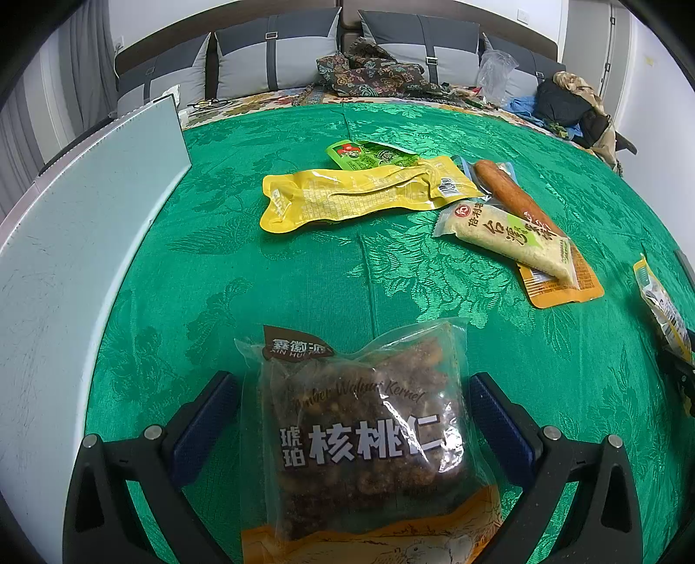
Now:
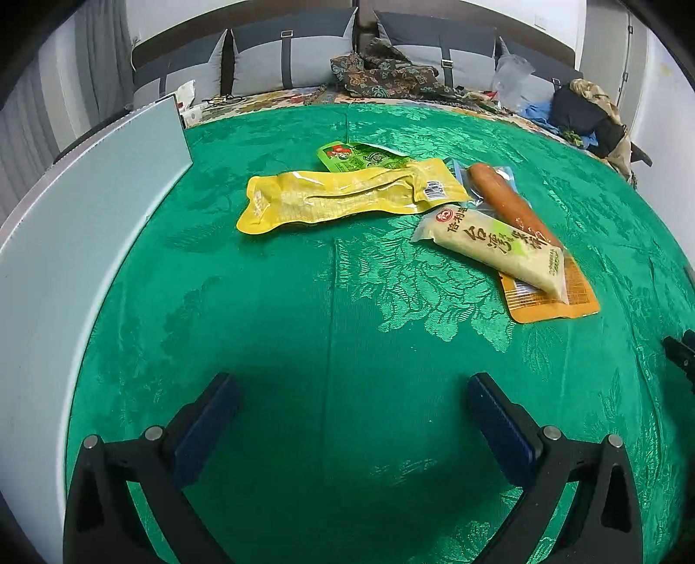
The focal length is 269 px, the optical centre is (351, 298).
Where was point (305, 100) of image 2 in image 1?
[293, 100]
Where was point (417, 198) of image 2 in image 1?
[433, 195]
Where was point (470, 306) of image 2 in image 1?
[495, 295]
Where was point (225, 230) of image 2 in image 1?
[241, 230]
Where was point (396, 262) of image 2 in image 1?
[422, 257]
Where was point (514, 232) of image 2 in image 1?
[526, 225]
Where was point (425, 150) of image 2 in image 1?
[427, 147]
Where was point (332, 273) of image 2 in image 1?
[363, 269]
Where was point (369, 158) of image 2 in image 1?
[380, 156]
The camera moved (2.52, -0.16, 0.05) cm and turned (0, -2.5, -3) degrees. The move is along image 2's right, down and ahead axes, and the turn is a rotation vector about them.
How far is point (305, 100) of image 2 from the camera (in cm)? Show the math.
In image 1: (293, 100)
Lens distortion: too large to triangulate
Depth ≈ 68.4 cm
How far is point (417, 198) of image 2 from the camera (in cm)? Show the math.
In image 1: (433, 195)
Lens distortion: too large to triangulate
Depth ≈ 17.7 cm
